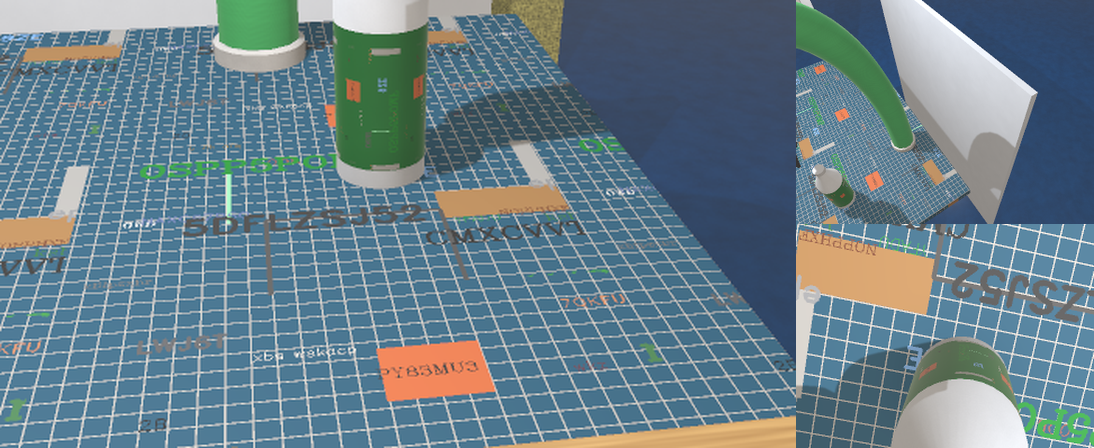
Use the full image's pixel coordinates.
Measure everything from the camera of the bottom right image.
I'd like the distance from the camera to the surface at (838, 281). Measure in centimetres. A rough figure will do.
42 centimetres.

Which is closest to the camera between the bottle at (959, 441) and the surface at (1046, 442)?
The bottle at (959, 441).

From the camera, how far is the surface at (976, 253) in centimetres? A rough figure will do.
41 centimetres.

is the surface at (978, 342) further away than 20 centimetres from cam
(Y/N)
Y.

In three-dimensional space, how far apart are the surface at (1046, 442) and the bottle at (959, 441) in centimetres? A rough figure will do.
19 centimetres.

Say how far the surface at (976, 253) is from the surface at (978, 342). Measure in centimetres. A rough figure will do.
6 centimetres.

